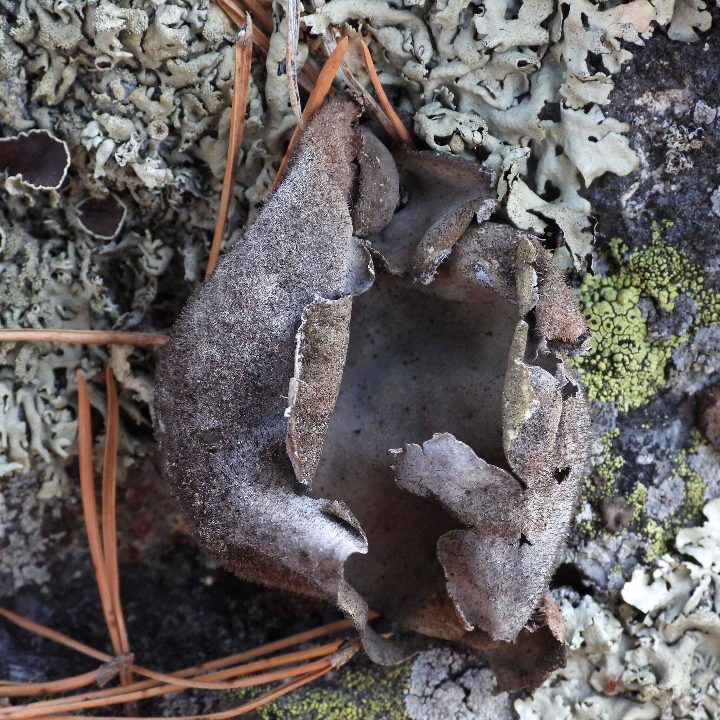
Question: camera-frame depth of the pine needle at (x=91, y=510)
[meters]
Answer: About 0.144 meters.

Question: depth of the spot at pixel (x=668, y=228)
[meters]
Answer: About 0.134 meters.

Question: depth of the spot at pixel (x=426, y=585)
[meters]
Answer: About 0.134 meters.

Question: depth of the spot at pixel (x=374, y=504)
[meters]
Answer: About 0.136 meters.

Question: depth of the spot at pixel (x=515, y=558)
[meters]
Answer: About 0.119 meters.

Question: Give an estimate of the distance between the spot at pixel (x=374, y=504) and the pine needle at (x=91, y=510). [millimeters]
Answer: ~37 millimeters

